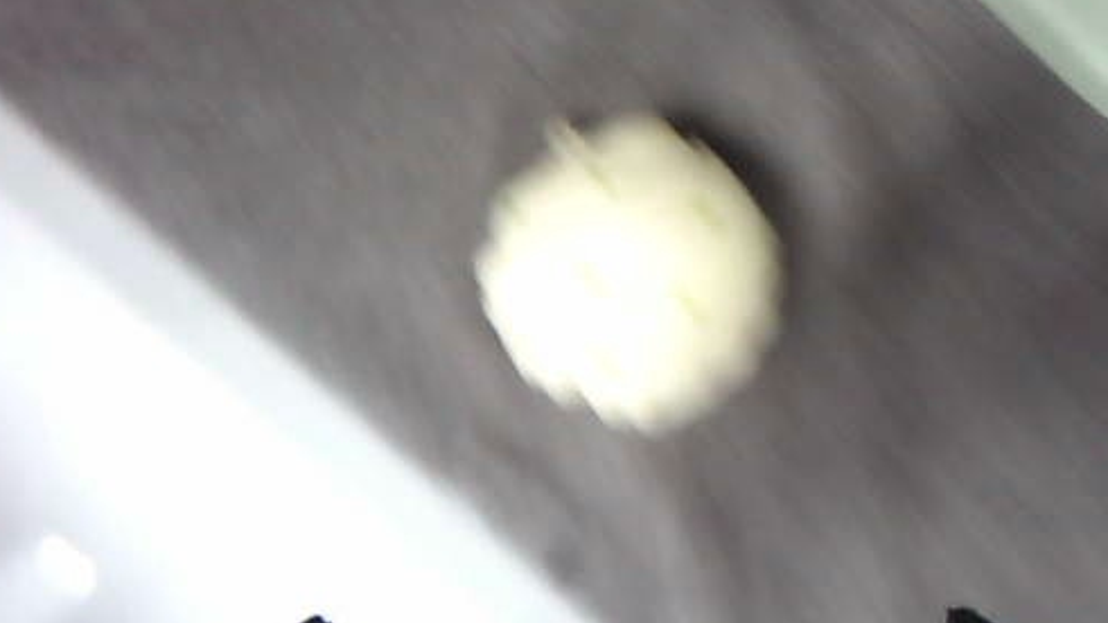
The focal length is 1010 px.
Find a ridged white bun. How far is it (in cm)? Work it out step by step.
Pixel: (628, 265)
Edge pixels: (535, 385), (725, 168)
Span in the image = sqrt((725 - 535)**2 + (385 - 168)**2) = 288 px
True span ~ 5.7 cm
Depth = focal length * true span / span in the image = 1010 * 5.7 / 288 = 20.0 cm
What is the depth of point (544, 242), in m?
0.193
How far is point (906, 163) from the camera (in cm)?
20.9
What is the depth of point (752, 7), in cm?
20.6
